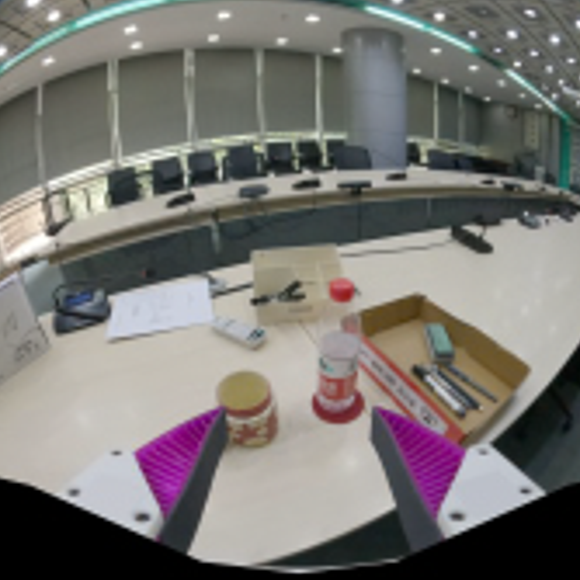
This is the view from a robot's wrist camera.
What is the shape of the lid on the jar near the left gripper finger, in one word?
Round

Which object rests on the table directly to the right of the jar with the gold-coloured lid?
A clear plastic bottle with a red cap is to the right of the jar.

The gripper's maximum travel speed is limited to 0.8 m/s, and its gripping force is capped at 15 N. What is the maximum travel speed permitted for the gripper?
0.8 m/s

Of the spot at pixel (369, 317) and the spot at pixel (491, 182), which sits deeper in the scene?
spot at pixel (491, 182)

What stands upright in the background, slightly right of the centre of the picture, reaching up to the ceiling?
It is a large grey column.

